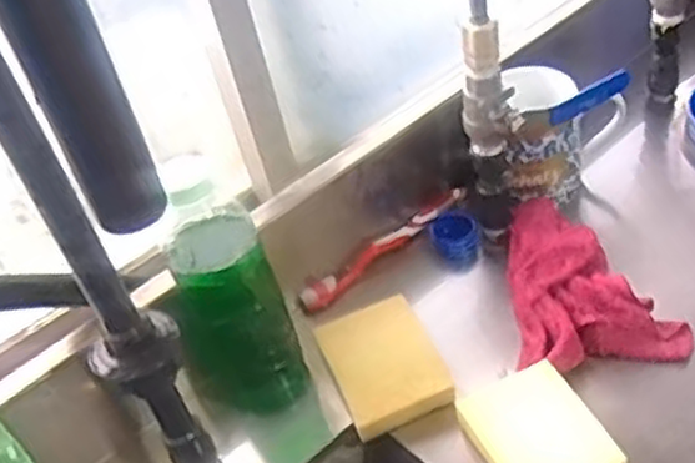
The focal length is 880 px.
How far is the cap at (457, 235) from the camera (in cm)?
76.7
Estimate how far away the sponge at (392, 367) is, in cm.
66.4
